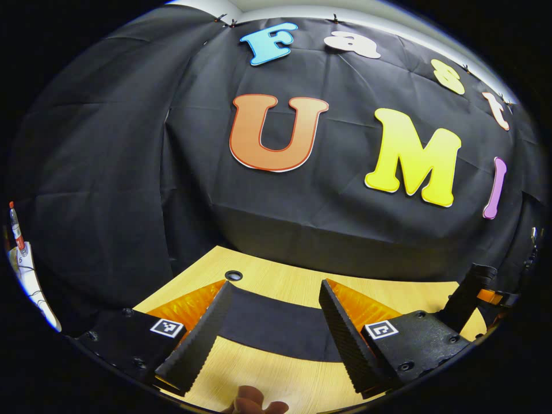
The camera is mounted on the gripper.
Which sits further from the lens, the flat leg at x=272, y=325 or the spot at x=335, y=135? Reply in plain English. Answer: Of the pair the spot at x=335, y=135 and the flat leg at x=272, y=325, the one farther out is the spot at x=335, y=135.
how far is it the spot at x=335, y=135 to the flat leg at x=272, y=325
Answer in metres. No need to be exact. Reply in plain English. Answer: The spot at x=335, y=135 and the flat leg at x=272, y=325 are 0.60 m apart.
So which is further, the spot at x=226, y=276 or the spot at x=259, y=339? Reply in plain English. Answer: Between the spot at x=226, y=276 and the spot at x=259, y=339, the more distant from the lens is the spot at x=226, y=276.
Need depth of the spot at x=128, y=239 from the camera. Answer in metres. No need to be exact. Reply in plain English. Answer: The camera is separated from the spot at x=128, y=239 by 0.57 m.
how far is it the spot at x=161, y=298 to the spot at x=200, y=127
Answer in metres. No need to be exact. Reply in plain English. Answer: The spot at x=200, y=127 lies at a distance from the spot at x=161, y=298 of about 0.65 m.
From where the camera is, is the spot at x=278, y=200 the more distant one compared to the spot at x=161, y=298? Return a boolean. Answer: True
